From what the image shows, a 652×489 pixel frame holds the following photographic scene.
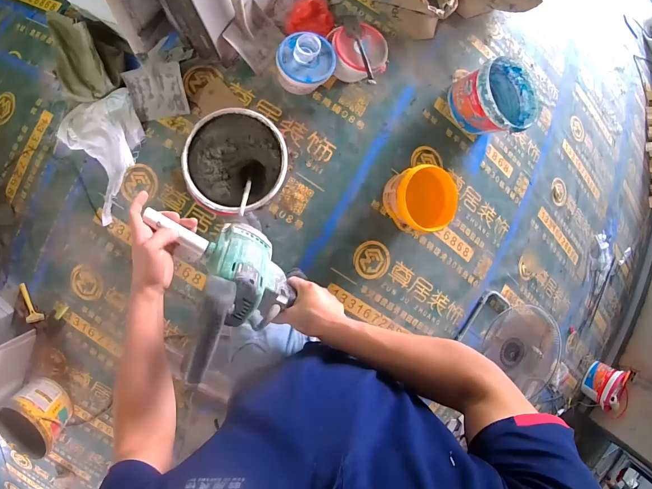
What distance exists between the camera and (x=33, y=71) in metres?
0.980

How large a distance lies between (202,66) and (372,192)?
876 mm

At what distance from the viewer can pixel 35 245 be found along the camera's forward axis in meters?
1.093

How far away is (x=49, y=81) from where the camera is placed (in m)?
1.007

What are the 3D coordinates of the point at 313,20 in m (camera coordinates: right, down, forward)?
(-0.009, -0.895, 1.186)

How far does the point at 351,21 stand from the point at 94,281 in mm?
1460

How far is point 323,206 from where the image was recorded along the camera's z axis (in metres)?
1.364

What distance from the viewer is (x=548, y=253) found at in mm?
1676

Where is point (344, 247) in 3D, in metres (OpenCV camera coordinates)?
(0.076, 0.010, 1.412)

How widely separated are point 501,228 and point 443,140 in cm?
52.6

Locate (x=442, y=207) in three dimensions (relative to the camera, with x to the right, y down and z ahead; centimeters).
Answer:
(46.7, -14.0, 131.3)

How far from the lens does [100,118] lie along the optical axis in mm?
1039

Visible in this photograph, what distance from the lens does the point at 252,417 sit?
0.350 metres

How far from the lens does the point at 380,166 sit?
4.639 feet

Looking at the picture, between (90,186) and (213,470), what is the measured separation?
127.9 cm

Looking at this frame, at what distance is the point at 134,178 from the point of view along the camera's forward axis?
3.894 ft

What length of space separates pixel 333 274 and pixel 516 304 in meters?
1.085
